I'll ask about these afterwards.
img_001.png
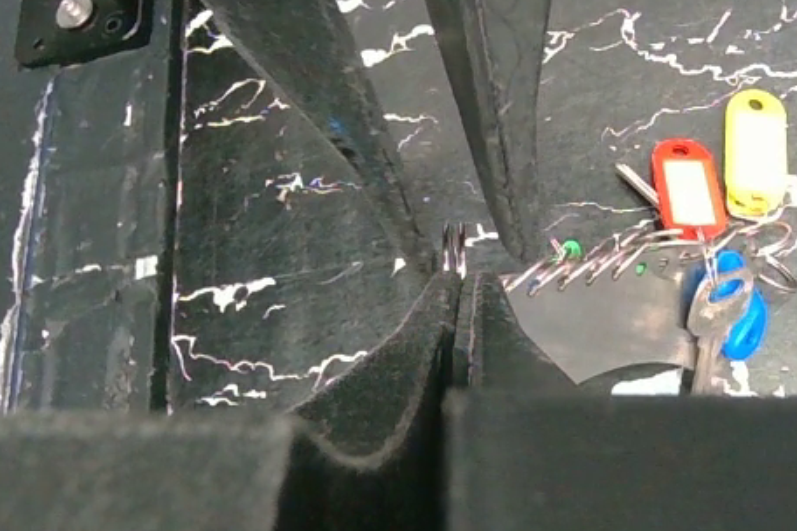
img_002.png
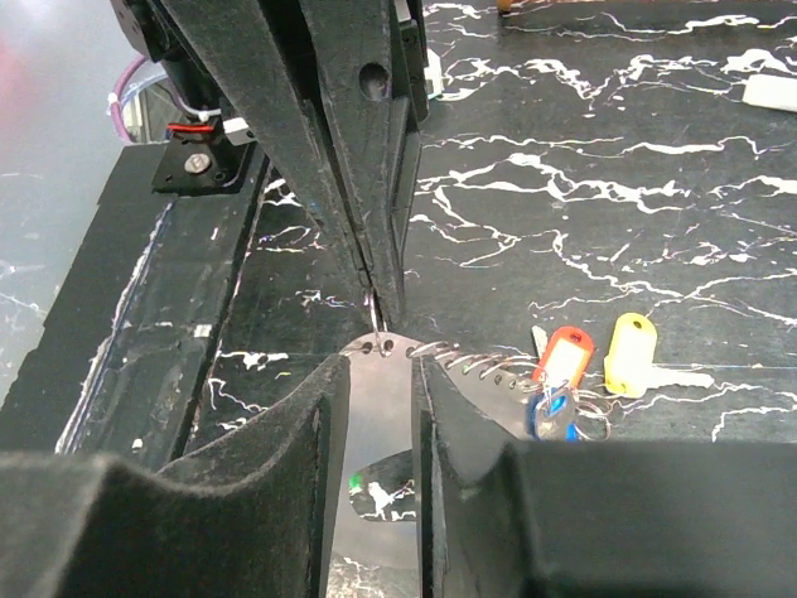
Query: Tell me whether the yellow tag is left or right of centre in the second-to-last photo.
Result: right
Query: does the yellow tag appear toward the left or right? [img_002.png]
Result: right
